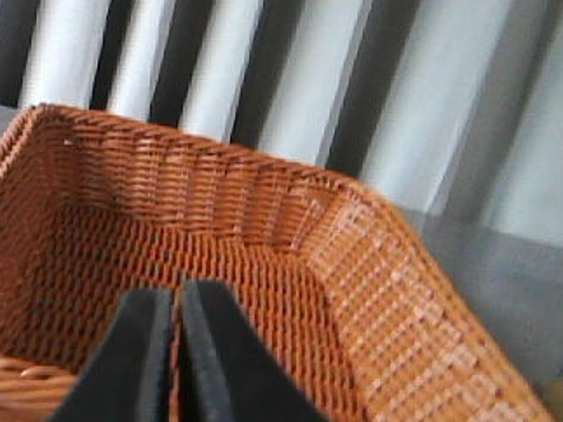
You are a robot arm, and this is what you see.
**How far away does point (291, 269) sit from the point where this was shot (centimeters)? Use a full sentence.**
Point (291, 269) lies at roughly 54.5 centimeters from the camera.

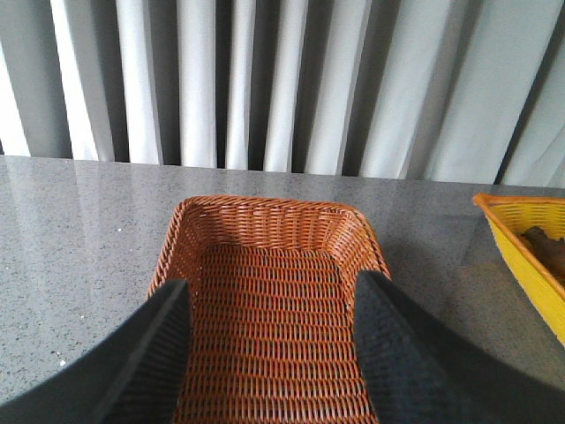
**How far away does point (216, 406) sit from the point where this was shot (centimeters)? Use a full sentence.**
Point (216, 406) lies at roughly 37.3 centimeters from the camera.

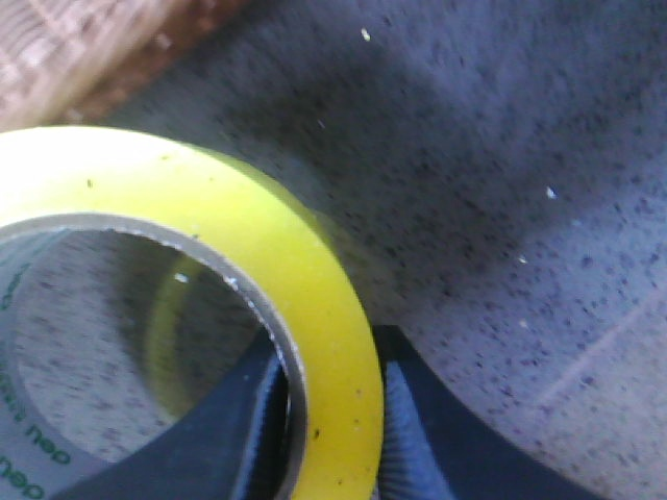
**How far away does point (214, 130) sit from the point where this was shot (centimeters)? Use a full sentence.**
Point (214, 130) lies at roughly 17.9 centimeters from the camera.

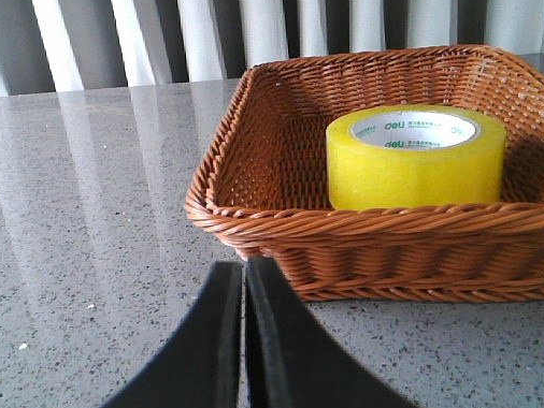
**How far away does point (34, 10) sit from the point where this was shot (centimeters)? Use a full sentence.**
Point (34, 10) lies at roughly 73.4 centimeters from the camera.

